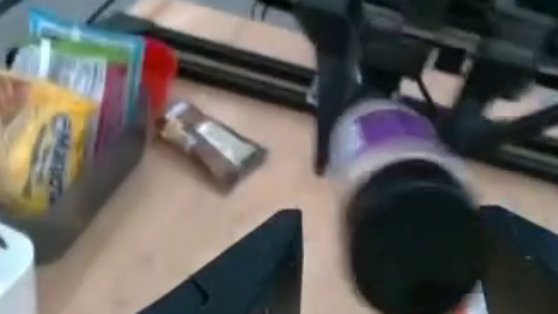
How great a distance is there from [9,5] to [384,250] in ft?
8.16

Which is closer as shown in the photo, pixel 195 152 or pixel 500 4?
pixel 500 4

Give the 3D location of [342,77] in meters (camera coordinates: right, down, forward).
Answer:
(0.030, -0.036, 0.251)

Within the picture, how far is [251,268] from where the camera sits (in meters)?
0.08

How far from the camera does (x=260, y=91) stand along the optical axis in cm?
71.8

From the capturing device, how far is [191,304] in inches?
2.74

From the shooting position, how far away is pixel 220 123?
0.66m

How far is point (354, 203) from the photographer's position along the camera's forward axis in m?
0.16

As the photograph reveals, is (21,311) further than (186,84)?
No

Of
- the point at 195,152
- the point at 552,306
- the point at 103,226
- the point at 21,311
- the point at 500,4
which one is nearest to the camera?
the point at 552,306

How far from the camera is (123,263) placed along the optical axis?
53.3 centimetres

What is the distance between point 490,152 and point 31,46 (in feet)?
1.72

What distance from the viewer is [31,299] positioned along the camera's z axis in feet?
1.51

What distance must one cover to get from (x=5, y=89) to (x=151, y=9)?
1.207ft

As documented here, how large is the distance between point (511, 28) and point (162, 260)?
401 mm

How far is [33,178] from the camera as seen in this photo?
517 millimetres

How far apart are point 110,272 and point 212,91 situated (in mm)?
283

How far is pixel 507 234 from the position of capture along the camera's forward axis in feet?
0.29

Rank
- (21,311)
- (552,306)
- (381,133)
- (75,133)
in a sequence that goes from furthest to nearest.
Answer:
(75,133)
(21,311)
(381,133)
(552,306)

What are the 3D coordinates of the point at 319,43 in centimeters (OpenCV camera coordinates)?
(1.9, -5.2, 25.1)

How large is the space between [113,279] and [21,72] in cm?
20.8

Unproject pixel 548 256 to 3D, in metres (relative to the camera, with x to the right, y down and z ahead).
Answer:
(0.039, 0.015, 0.078)

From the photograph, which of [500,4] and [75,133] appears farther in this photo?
[75,133]
